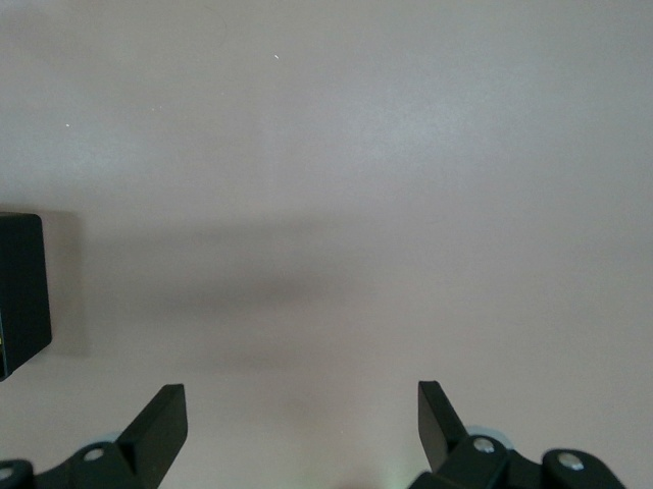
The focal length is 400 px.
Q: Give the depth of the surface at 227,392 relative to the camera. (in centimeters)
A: ~67.6cm.
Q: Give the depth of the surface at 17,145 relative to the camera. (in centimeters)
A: ~61.3cm.
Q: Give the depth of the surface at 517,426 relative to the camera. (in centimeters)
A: ~65.5cm.
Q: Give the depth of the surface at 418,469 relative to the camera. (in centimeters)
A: ~68.3cm.
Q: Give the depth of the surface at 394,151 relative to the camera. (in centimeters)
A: ~58.2cm.
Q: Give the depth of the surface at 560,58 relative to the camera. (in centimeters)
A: ~54.4cm.
